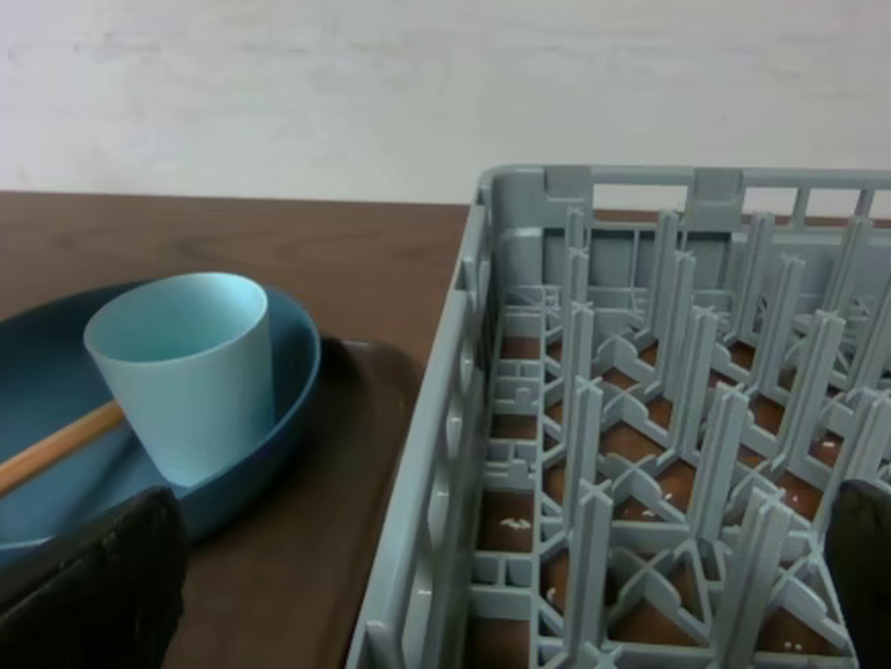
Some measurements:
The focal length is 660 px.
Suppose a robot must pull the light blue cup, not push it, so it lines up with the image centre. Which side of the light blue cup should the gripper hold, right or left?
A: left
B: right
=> B
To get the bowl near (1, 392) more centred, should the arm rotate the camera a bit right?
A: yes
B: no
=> B
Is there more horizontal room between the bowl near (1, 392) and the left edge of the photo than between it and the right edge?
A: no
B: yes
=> A
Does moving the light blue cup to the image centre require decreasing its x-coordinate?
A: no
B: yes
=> A
